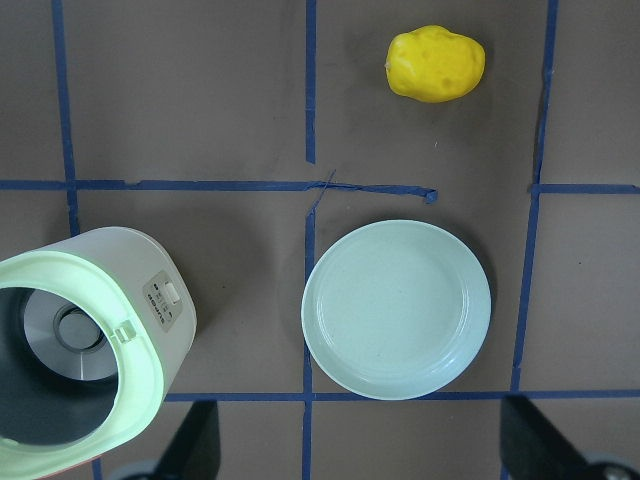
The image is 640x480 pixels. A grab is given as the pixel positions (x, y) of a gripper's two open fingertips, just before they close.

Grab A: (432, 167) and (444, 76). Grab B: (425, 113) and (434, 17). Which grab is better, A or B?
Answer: B

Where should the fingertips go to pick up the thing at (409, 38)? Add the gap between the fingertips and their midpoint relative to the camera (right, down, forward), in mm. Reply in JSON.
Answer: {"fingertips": [[429, 113], [435, 18]], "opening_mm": 87, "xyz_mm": [106, -166, 445]}

